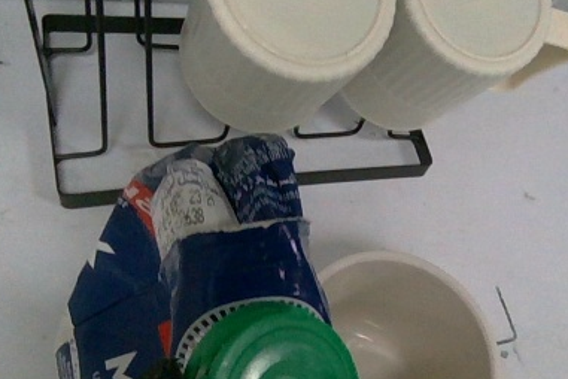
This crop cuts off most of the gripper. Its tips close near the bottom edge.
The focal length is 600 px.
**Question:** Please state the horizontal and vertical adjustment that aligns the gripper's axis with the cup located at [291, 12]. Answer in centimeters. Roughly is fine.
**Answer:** 3 centimeters left; 3 centimeters up.

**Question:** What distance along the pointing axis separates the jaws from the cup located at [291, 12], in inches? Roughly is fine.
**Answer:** 6 inches.

